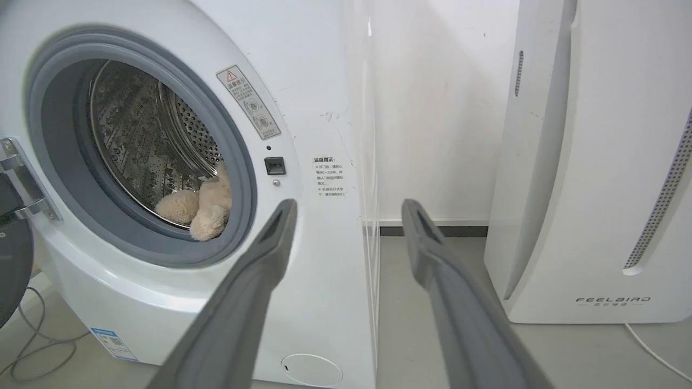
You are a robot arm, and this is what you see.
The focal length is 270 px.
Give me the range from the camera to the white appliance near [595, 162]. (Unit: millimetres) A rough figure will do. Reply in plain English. The camera is separated from the white appliance near [595, 162] by 393 mm.
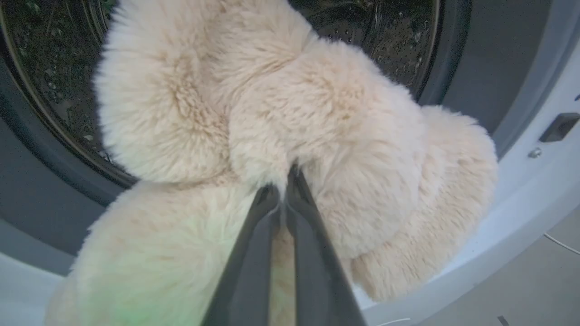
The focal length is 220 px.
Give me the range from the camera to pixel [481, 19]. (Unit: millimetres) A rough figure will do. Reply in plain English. The camera is separated from pixel [481, 19] by 137 mm.
